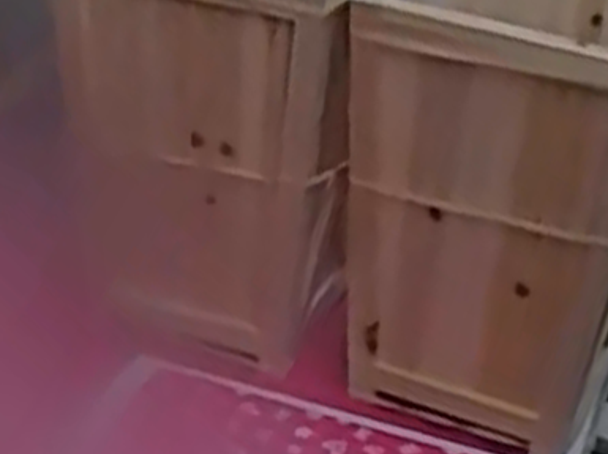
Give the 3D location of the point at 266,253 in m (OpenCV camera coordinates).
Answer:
(-0.034, 0.023, 1.117)

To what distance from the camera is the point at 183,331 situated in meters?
1.212

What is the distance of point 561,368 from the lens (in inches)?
40.93

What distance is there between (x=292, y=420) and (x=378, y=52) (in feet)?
1.160

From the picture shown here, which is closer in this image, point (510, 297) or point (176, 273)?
point (510, 297)

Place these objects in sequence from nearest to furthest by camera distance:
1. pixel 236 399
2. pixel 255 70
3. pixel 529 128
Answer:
pixel 529 128 → pixel 255 70 → pixel 236 399

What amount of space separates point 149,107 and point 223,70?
94 mm

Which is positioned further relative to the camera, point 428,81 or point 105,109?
point 105,109

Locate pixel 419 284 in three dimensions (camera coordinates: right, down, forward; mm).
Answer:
(98, 49, 1050)

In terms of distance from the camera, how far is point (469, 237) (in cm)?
100.3

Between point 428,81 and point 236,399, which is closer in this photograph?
point 428,81

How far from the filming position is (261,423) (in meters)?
1.131

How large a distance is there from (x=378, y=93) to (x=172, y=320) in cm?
35.7

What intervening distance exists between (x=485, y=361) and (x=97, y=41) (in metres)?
0.431

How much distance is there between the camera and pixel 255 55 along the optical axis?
102.3 centimetres

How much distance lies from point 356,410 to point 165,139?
0.976ft

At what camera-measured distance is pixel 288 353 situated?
114.5 centimetres

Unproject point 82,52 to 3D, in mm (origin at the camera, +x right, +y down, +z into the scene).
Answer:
(-190, -150, 1091)

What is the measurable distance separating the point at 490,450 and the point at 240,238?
292 millimetres

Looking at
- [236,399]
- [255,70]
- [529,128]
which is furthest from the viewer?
[236,399]

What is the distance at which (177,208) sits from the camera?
1144 millimetres

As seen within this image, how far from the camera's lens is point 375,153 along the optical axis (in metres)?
1.012

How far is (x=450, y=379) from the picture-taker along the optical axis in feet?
3.526
